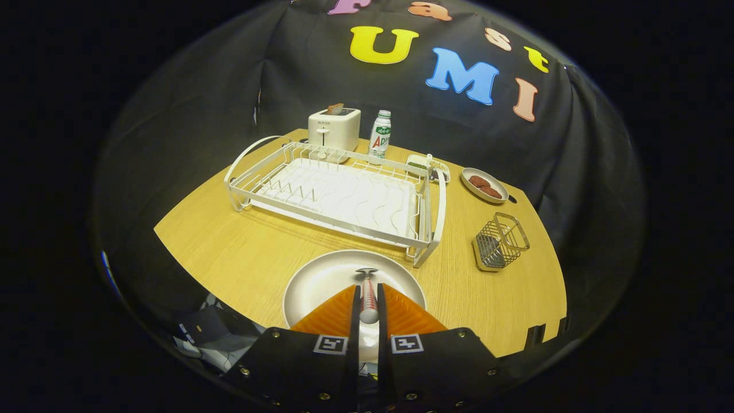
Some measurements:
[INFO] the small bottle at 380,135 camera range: 523 millimetres.
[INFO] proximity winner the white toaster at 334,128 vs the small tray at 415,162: The white toaster.
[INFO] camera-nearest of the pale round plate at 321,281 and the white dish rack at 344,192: The pale round plate.
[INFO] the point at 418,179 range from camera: 518 millimetres.
